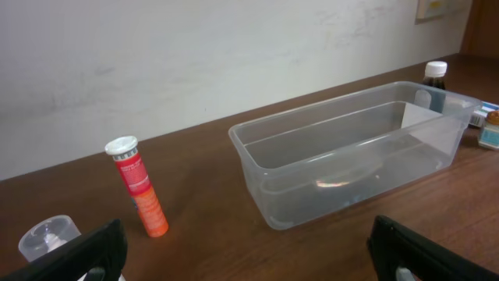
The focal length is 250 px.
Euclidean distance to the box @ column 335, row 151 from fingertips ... 21cm
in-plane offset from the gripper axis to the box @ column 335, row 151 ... 10cm right, then 6cm down
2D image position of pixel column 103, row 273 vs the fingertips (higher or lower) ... lower
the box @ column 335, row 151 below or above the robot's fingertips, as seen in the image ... above
